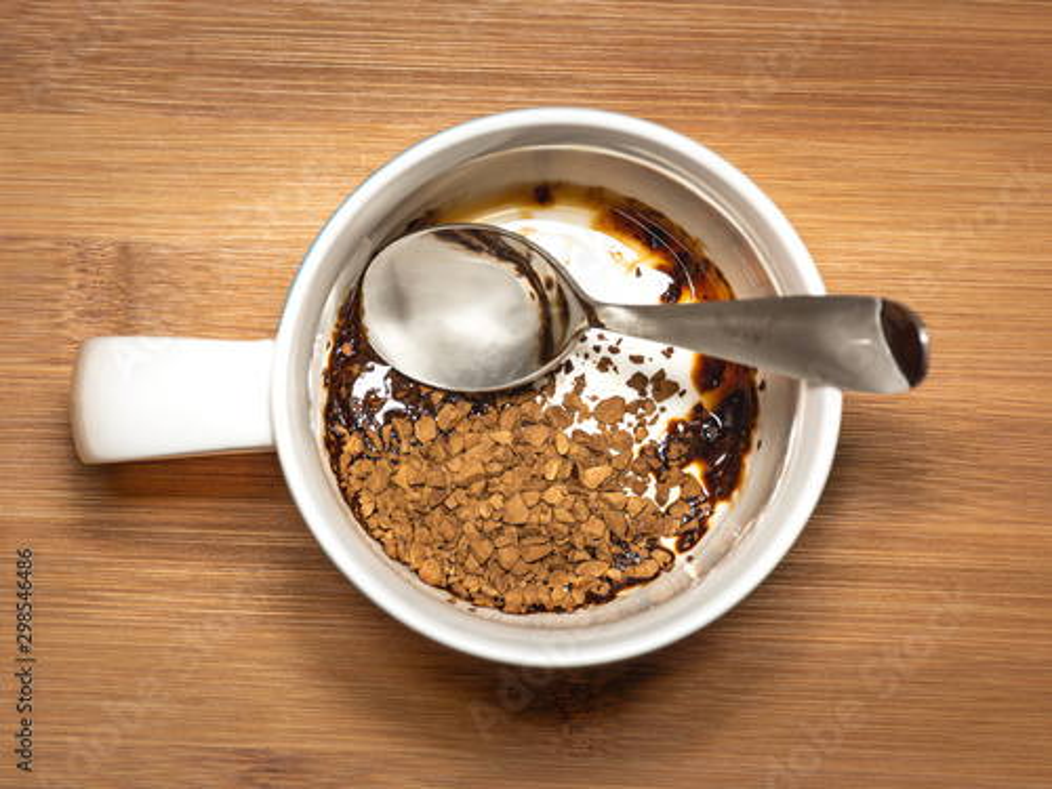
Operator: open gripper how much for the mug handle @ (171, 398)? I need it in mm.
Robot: 18 mm
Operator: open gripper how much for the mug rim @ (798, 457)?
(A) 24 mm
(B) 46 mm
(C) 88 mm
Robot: C
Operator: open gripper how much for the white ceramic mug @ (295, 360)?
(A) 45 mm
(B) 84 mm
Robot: B
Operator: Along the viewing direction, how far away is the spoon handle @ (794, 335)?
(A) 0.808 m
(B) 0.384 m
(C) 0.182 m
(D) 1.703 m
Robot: C
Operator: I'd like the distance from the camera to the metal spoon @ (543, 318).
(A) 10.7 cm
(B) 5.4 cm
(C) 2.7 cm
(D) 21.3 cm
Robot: D
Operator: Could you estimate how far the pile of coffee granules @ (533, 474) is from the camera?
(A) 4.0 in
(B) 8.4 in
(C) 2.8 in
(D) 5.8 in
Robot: B
